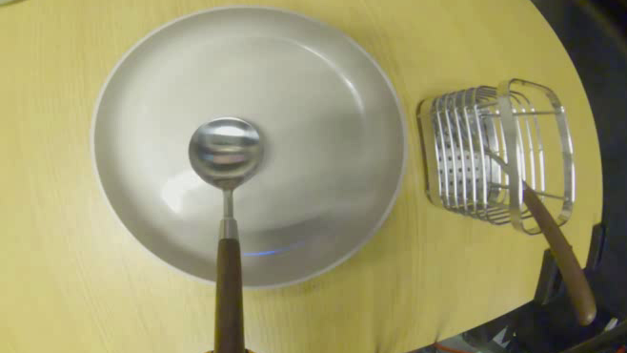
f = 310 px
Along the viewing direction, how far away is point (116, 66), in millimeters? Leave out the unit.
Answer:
163
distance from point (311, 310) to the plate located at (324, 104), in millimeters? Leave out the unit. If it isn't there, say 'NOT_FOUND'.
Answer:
180
